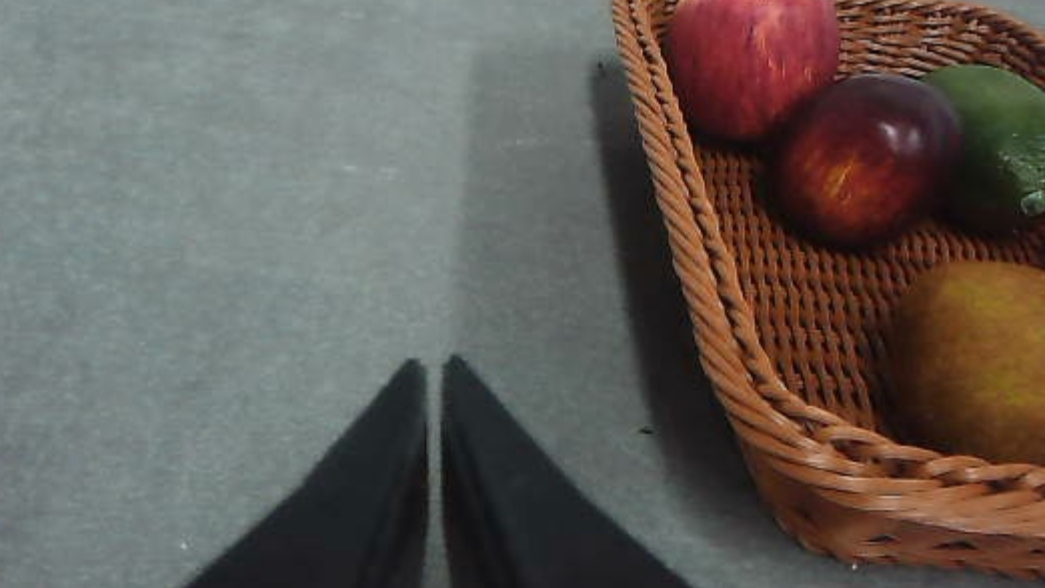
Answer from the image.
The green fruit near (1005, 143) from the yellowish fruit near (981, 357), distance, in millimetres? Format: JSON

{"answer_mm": 127}

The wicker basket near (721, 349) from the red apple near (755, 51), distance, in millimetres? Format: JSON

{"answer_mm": 176}

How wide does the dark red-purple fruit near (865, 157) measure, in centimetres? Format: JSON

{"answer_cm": 6.8}

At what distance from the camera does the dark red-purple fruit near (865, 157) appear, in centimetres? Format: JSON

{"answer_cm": 31.2}

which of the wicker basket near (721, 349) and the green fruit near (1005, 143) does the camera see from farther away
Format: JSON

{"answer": "green fruit"}

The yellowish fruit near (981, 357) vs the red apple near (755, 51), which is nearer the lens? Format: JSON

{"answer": "yellowish fruit"}

